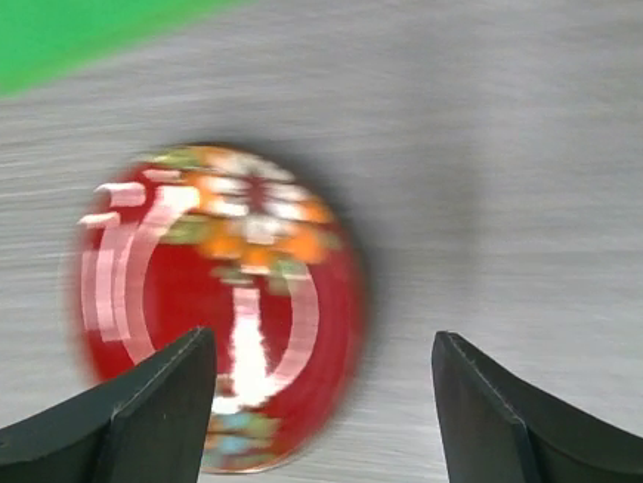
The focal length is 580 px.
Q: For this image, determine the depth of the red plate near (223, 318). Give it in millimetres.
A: It's 282 millimetres away.
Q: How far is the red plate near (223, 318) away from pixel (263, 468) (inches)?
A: ~3.0 inches
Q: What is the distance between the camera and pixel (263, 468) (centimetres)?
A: I'd say 27.4 centimetres.
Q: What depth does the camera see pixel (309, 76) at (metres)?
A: Looks like 0.265 metres.
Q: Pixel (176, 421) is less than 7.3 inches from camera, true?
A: Yep.
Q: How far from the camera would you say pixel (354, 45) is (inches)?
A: Roughly 10.1 inches.
